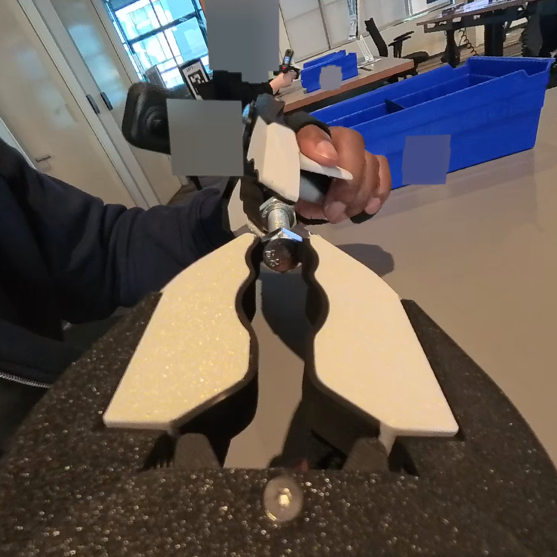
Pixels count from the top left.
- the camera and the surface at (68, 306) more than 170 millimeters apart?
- Yep
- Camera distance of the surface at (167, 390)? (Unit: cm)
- Around 7.1 centimeters.
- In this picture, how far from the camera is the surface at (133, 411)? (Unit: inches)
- Approximately 2.6 inches.
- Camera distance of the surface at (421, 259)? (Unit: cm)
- Roughly 33.0 centimeters.
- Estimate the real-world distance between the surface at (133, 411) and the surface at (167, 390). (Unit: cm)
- Just about 0.7 centimeters.
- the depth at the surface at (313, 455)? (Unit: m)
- That's 0.213 meters.
